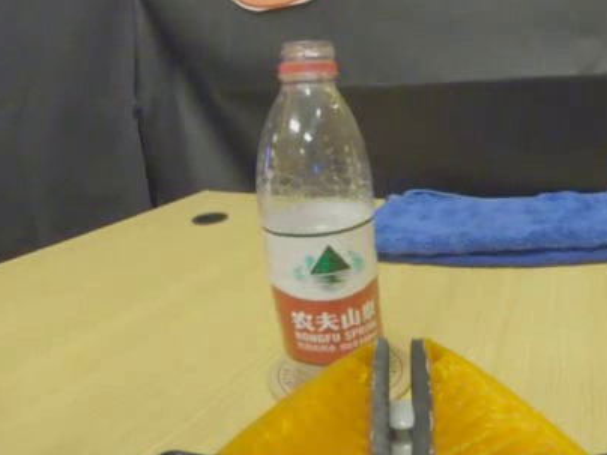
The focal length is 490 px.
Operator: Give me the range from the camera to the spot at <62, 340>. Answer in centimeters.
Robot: 40.3 centimeters
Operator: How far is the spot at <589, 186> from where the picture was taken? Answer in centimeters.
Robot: 54.6 centimeters
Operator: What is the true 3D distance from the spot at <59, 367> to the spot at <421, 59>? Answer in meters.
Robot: 0.601 meters
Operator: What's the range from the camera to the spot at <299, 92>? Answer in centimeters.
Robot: 25.0 centimeters
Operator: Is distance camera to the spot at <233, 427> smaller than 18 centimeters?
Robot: No
